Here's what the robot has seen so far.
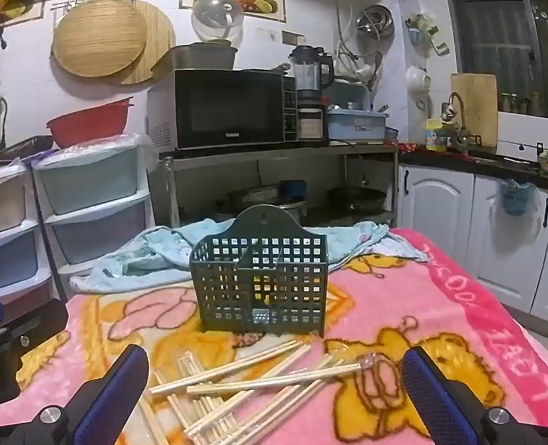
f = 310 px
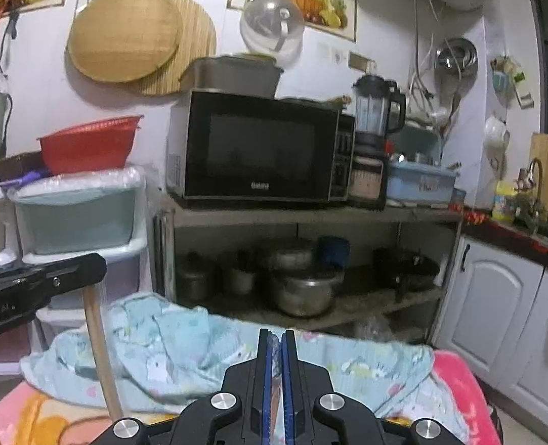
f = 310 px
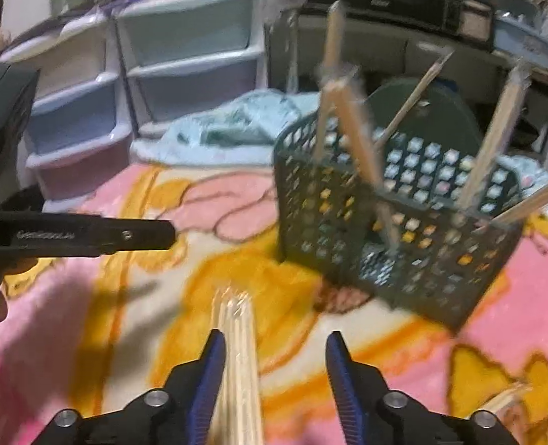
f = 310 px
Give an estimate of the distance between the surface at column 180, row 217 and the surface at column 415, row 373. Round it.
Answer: About 11 in.
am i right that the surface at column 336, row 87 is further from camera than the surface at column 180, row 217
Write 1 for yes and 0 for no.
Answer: 0
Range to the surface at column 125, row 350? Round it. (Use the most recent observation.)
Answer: About 8 in.
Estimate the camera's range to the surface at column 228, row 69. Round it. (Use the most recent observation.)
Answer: About 27 in.
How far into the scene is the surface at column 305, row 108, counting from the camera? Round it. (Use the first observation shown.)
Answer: About 46 in.
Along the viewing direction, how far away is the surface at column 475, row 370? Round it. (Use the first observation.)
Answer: About 11 in.
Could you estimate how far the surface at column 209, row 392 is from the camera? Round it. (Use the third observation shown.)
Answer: About 3 in.
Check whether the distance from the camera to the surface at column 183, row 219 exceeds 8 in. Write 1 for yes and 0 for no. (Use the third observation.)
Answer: 1
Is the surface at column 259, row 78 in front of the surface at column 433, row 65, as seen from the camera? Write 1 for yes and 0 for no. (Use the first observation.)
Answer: 1
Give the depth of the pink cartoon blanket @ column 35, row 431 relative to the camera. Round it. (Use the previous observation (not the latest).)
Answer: About 11 in.
